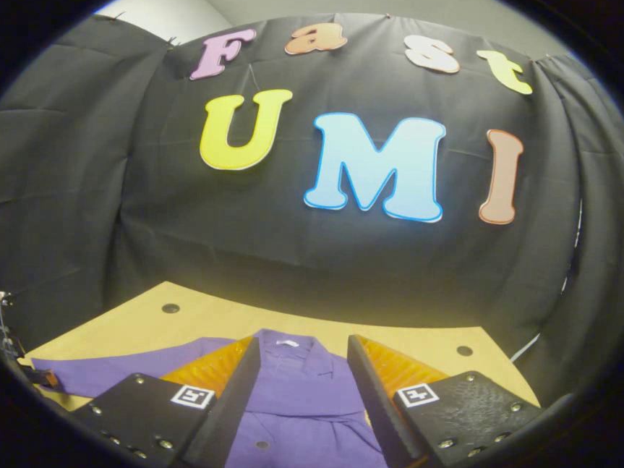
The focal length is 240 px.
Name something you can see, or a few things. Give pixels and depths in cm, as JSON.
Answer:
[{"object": "collar", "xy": [296, 350], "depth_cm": 46.2}]

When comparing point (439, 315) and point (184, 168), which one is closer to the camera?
point (439, 315)

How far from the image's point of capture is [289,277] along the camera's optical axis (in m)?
0.648

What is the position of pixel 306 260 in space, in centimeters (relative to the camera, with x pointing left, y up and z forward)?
(1.6, -8.4, 63.1)

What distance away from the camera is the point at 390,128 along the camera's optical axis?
538 mm

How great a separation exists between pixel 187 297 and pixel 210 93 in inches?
32.37

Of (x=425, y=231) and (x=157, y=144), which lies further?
(x=157, y=144)

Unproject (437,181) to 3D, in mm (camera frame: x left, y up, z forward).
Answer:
(-327, 155, 523)

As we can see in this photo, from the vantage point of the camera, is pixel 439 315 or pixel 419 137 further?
pixel 439 315

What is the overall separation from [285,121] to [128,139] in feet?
2.562

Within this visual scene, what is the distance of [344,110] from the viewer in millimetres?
566

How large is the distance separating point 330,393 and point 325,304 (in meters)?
0.329

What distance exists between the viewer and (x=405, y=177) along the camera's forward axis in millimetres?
537

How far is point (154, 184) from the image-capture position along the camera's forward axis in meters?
0.702

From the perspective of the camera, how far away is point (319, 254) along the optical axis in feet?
2.040

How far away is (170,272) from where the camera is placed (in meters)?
0.727

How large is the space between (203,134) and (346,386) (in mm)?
881

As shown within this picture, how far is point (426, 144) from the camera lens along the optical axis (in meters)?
0.512
